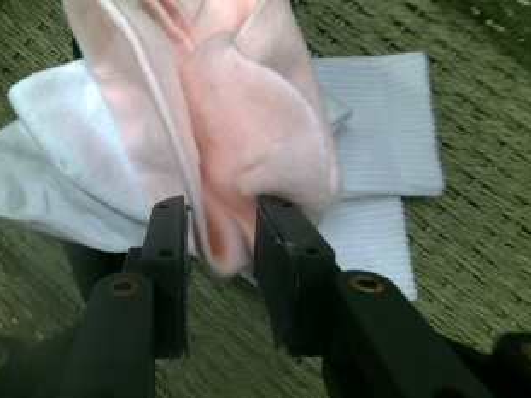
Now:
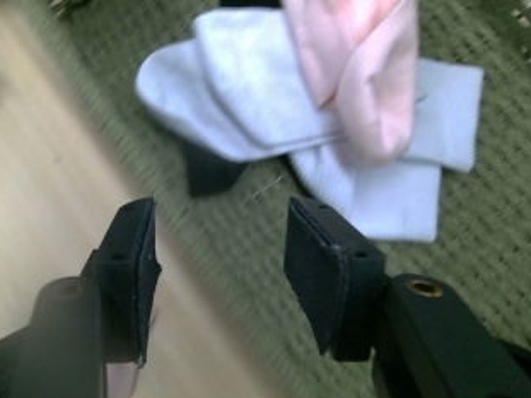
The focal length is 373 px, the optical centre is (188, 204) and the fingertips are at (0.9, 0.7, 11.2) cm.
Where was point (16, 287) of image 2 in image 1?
out of view
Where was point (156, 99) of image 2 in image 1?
[2, 200]
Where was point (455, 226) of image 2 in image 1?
[441, 268]
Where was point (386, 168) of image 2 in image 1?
[331, 215]
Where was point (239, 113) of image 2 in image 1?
[105, 196]
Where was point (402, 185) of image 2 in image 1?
[355, 232]
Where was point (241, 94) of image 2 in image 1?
[99, 173]
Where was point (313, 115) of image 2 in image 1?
[201, 175]
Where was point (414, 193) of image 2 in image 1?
[373, 239]
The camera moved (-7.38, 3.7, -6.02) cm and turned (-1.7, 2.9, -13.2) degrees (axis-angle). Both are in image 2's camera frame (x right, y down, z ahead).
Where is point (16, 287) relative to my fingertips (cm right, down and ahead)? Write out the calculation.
Match in image 1: out of view, so can't triangulate
Depth ≈ 27.2 cm
Right of the camera ≈ -12.7 cm
Down from the camera ≈ 6.1 cm
Offset = (right, down, depth) - fingertips = (-12.7, 6.1, 27.2) - (0.9, 0.7, 11.2) = (-13.6, 5.4, 16.0) cm
Between the fingers? no
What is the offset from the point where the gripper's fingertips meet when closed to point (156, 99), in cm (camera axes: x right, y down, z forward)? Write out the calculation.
Match in image 1: (2, 200)
Lens distortion: small
Without the rotation = (2, 200) rotated by (1.7, -2.9, 13.2) degrees = (-15, 143)
Shift in x = -15 - 156 = -171 px
Pixels from centre = -15 - 188 = -203 px
Depth = (focal length · move right - pixels from centre · move ahead) / shift = (373 · (-7.38) - (-203) · (-6.02)) / (-171) = (-2752.74 - 1222.06) / (-171) = -3974.8 / (-171) = 23.2 cm
Right of the camera = (x - centre x) · depth / focal length = (156 - 188) · 23.2 / 373 = -2.0 cm
Down from the camera = (y - centre y) · depth / focal length = (99 - 204) · 23.2 / 373 = -6.5 cm
Offset = (right, down, depth) - fingertips = (-2.0, -6.5, 23.2) - (0.9, 0.7, 11.2) = (-2.9, -7.2, 12.0) cm
Between the fingers? no
